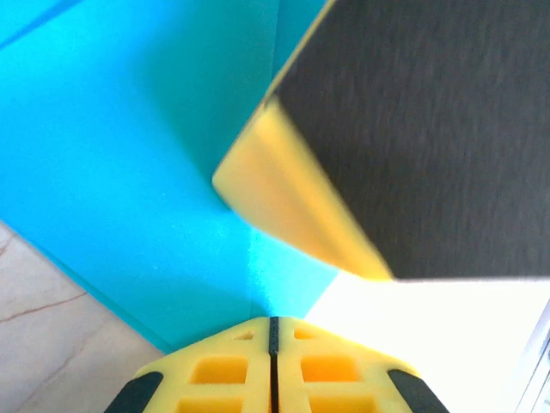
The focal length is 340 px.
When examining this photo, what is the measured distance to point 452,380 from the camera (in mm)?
165

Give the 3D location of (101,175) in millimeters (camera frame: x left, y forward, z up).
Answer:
(32, 65, 6)

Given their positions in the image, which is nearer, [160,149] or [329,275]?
[160,149]

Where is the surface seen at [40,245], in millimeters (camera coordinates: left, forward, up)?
(41, 60, -7)

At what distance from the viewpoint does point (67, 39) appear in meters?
0.059

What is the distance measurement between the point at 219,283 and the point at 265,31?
0.063m

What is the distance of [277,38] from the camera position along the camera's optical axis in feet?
0.276

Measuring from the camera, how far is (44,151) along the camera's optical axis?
0.193 ft

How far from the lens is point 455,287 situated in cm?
15.5

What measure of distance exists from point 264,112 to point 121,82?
4.0 centimetres

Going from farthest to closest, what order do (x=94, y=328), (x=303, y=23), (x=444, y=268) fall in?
(x=303, y=23) > (x=94, y=328) > (x=444, y=268)

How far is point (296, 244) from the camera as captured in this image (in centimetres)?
6.5

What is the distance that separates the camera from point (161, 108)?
7.0 centimetres

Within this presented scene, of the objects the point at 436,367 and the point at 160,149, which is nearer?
the point at 160,149

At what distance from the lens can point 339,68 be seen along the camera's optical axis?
0.115 feet

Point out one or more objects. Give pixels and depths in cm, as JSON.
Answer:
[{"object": "paper", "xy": [163, 232], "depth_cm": 7.3}]
